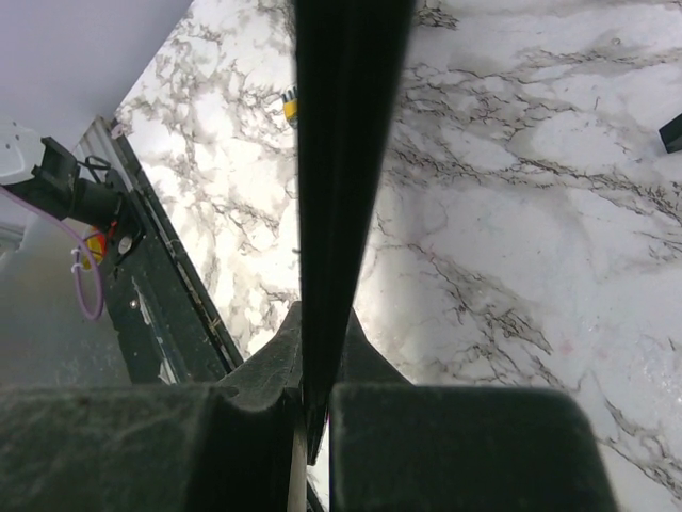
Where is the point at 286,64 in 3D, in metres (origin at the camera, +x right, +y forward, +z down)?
(-0.073, 0.527, -0.245)

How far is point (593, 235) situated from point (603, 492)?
0.959ft

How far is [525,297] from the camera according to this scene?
290mm

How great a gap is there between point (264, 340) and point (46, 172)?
376 millimetres

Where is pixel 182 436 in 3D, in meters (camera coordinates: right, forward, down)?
(-0.012, 0.032, 0.014)

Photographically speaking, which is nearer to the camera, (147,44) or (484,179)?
(484,179)

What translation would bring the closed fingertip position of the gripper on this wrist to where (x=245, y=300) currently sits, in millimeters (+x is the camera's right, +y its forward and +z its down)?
(-97, 291, 24)

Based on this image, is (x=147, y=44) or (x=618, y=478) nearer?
(x=618, y=478)

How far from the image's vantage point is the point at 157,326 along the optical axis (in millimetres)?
506

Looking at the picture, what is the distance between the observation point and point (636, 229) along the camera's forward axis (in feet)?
0.87

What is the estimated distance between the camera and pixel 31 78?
2.380ft

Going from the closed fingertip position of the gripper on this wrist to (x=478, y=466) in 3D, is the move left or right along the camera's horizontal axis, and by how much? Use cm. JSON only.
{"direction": "right", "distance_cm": 1.6}

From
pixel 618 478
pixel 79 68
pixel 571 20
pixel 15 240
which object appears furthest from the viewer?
pixel 15 240

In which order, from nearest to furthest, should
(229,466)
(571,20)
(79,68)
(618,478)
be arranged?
1. (229,466)
2. (618,478)
3. (571,20)
4. (79,68)

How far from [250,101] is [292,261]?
0.25 metres

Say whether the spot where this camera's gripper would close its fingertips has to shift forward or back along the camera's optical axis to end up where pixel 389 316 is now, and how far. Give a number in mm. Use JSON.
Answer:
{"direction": "forward", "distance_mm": 195}

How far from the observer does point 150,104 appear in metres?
0.71

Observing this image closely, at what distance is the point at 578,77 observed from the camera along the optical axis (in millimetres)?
317

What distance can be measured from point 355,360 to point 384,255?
27.5 centimetres

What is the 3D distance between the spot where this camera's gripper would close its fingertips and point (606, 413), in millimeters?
203

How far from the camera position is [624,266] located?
26.4 centimetres

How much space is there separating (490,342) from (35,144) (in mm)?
577

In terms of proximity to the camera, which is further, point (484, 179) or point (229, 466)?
point (484, 179)

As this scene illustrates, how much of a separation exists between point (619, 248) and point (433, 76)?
8.97 inches

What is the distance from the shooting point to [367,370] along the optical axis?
0.09 metres

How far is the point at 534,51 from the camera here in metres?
0.34

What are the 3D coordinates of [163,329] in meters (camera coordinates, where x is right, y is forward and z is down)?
(-0.216, 0.498, 0.084)
